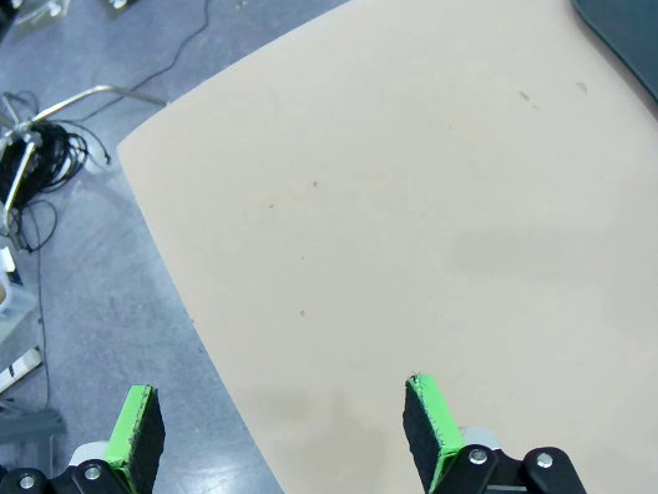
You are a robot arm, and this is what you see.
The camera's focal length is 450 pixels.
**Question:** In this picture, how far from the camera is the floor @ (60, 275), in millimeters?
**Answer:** 1412mm

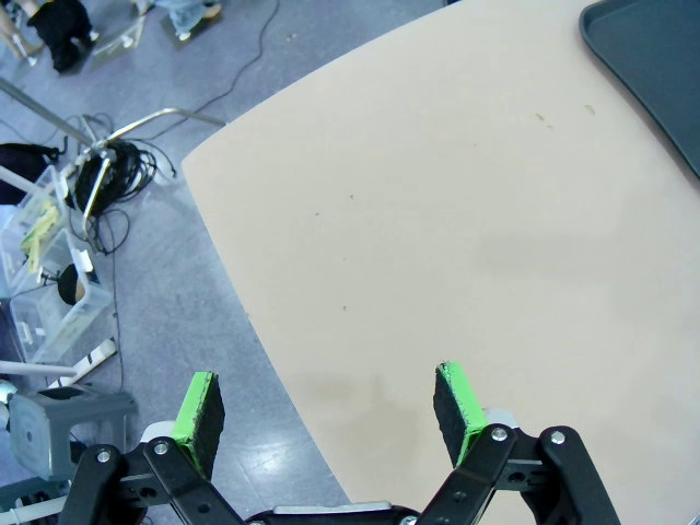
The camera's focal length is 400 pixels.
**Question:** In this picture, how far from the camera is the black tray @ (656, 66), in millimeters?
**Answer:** 293mm

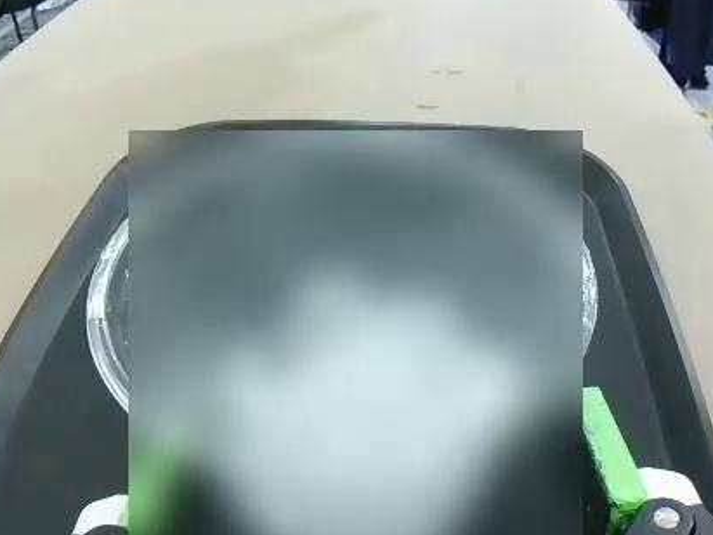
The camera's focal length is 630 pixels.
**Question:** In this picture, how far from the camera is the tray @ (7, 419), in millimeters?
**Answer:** 211mm

